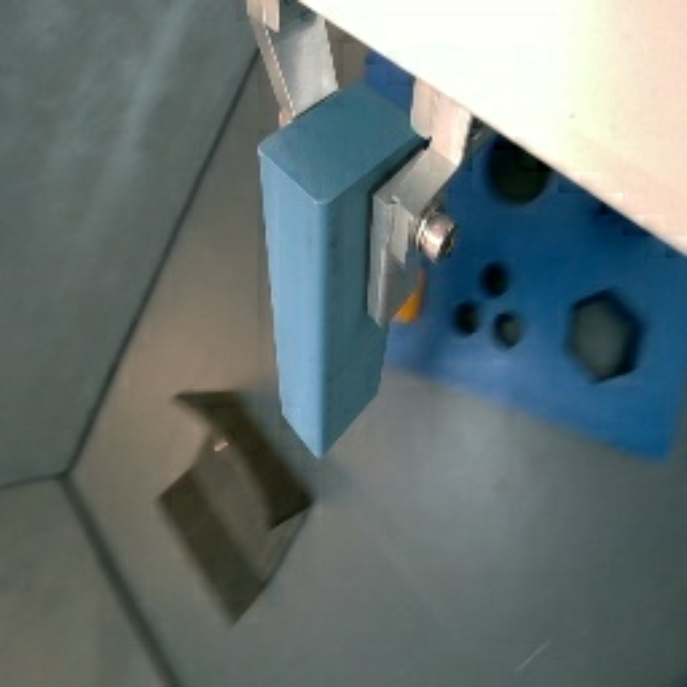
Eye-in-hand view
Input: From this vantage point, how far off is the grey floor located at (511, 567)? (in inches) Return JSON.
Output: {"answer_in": 12.2}
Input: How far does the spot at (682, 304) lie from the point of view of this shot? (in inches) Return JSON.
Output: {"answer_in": 9.3}
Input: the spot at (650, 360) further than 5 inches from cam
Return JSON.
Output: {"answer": true}
